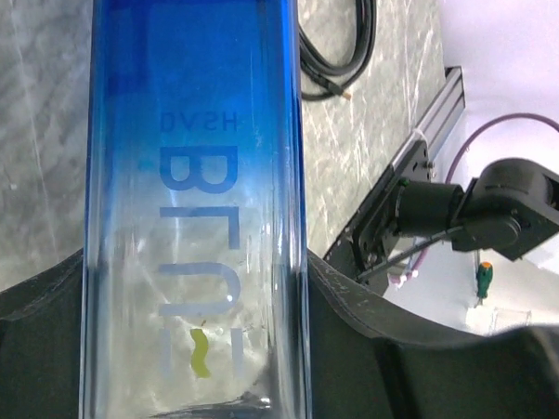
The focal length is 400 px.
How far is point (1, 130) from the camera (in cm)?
16.8
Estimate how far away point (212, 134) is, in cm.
10.7
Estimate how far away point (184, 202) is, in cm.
10.5
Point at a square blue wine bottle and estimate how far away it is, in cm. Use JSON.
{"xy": [196, 339], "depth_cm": 10.2}
